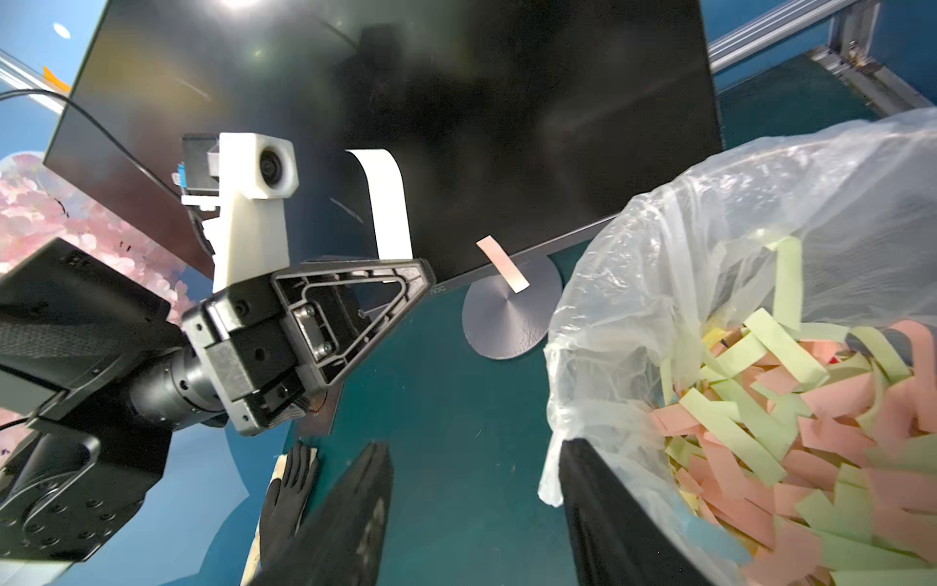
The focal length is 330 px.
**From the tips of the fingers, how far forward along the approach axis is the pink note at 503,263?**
10.7 inches from the fingertips.

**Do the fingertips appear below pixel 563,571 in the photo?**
No.

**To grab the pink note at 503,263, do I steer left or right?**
That's right.

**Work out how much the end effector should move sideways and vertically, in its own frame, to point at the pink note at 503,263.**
Shift 1.4 inches to the right and 2.4 inches down.

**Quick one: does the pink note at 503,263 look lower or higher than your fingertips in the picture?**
The pink note at 503,263 is higher in the picture.

